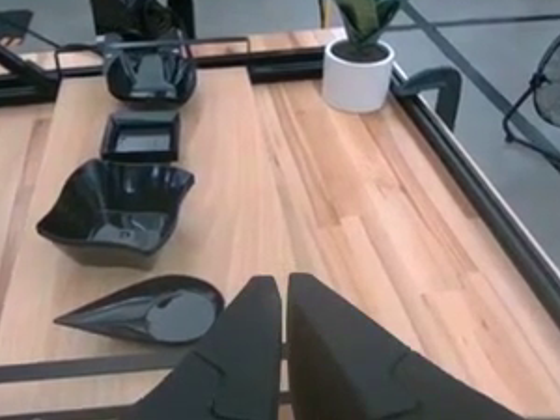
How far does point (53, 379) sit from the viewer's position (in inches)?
12.01

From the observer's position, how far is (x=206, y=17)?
300.3 centimetres

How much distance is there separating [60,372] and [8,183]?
18.83 inches

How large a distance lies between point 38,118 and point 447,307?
1.978ft

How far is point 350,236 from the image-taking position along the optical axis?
0.664 m

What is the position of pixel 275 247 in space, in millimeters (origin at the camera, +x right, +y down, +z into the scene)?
(-4, 26, 430)

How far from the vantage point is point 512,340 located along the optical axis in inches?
22.15

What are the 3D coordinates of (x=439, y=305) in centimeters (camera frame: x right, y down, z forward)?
(15.0, 9.0, 59.3)

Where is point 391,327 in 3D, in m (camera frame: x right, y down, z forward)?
(0.100, 0.107, 0.567)

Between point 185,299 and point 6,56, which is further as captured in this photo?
point 6,56

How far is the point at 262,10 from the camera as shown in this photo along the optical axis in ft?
10.073

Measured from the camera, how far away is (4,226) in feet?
2.147

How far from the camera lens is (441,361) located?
543mm

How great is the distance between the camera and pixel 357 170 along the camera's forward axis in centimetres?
75.6

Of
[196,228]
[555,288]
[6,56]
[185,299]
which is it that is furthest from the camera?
[6,56]

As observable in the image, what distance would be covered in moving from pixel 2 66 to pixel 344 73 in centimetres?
48.4

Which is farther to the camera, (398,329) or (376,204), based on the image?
(376,204)

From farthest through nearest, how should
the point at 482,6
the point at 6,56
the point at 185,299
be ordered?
the point at 482,6 > the point at 6,56 > the point at 185,299

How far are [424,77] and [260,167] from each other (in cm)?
45.6

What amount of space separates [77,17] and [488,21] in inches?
83.63

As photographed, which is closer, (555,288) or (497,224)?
(555,288)

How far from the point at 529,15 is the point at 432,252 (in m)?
3.112

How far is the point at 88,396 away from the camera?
13.01 inches
